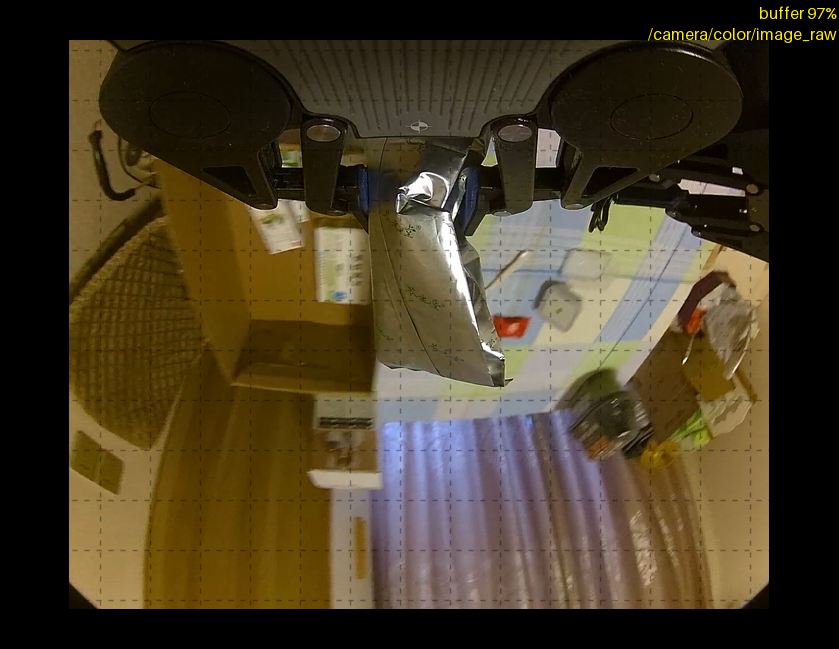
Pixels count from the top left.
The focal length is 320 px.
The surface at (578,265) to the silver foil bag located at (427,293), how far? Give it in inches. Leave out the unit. 17.3
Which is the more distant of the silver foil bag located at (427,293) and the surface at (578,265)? surface at (578,265)
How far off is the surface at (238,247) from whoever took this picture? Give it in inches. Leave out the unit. 16.0
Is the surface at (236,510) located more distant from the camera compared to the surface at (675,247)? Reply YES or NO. YES.
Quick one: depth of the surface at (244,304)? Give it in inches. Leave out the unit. 18.3
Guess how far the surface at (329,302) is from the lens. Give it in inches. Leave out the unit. 19.3
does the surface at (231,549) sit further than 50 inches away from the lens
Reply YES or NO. NO.
